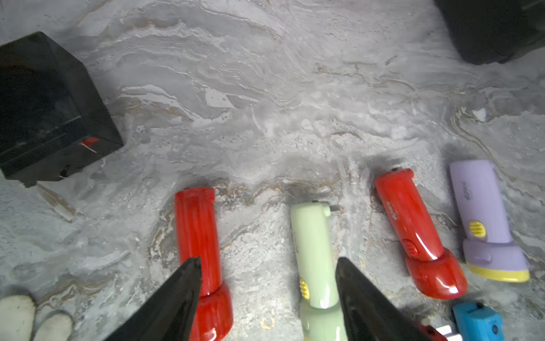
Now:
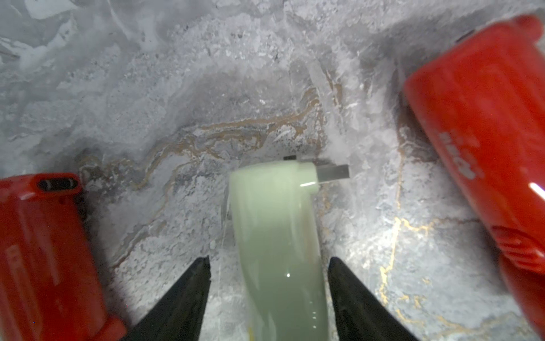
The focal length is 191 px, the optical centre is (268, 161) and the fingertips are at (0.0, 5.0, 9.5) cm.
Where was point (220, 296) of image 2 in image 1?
[281, 272]
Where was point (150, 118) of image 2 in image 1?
[261, 169]
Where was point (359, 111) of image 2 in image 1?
[356, 186]
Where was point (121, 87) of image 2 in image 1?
[249, 150]
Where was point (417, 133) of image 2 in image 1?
[377, 200]
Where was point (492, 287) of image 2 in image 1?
[403, 272]
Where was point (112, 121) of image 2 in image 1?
[240, 166]
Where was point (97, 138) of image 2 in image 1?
[229, 173]
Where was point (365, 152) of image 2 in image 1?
[357, 204]
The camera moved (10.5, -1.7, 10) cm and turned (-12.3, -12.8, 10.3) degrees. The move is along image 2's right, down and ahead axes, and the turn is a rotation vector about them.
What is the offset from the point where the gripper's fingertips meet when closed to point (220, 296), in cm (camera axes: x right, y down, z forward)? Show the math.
Same point in image 1: (281, 272)
Lens distortion: small
With the camera's turn undone = (281, 272) rotated by (12.3, 12.8, -10.3) degrees = (337, 219)
Parallax in x = 337 - 220 = 117 px
Pixels from centre = 337 - 268 = 69 px
Depth = (focal length * move right - pixels from centre * move ahead) / parallax = (191 * 10.5 - 69 * 10) / 117 = (2005.5 - 690) / 117 = 1315.5 / 117 = 11.2 cm
Right of the camera ~ -2.9 cm
Down from the camera ~ 7.4 cm
Offset = (right, down, depth) - fingertips = (-2.9, 7.4, 11.2) - (0.0, 5.0, 9.5) = (-2.9, 2.4, 1.7) cm
Between the fingers? no
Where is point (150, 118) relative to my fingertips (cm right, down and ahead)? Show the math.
Same point in image 1: (261, 169)
Lens distortion: small
With the camera's turn undone = (261, 169) rotated by (12.3, 12.8, -10.3) degrees = (302, 125)
Parallax in x = 302 - 150 = 152 px
Pixels from centre = 302 - 268 = 34 px
Depth = (focal length * move right - pixels from centre * move ahead) / parallax = (191 * 10.5 - 34 * 10) / 152 = (2005.5 - 340) / 152 = 1665.5 / 152 = 11.0 cm
Right of the camera ~ -6.8 cm
Down from the camera ~ -2.3 cm
Offset = (right, down, depth) - fingertips = (-6.8, -2.3, 11.0) - (0.0, 5.0, 9.5) = (-6.8, -7.3, 1.5) cm
Between the fingers? no
